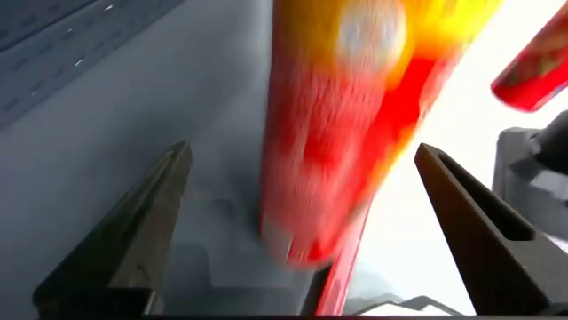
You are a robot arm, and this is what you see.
Input: How far is pixel (173,116) from where the picture was taken in centimetres?
Output: 27.7
Input: What is the depth value of pixel (95,62) in centimetres?
Output: 30.5
Input: Which one's further back, pixel (231,256) or pixel (237,106)?
Output: pixel (237,106)
